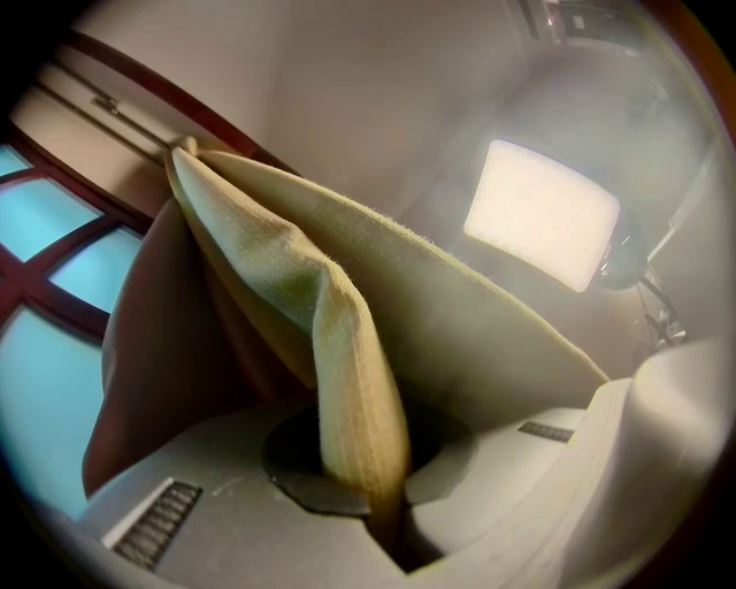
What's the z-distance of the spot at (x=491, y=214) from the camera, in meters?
0.395 m.

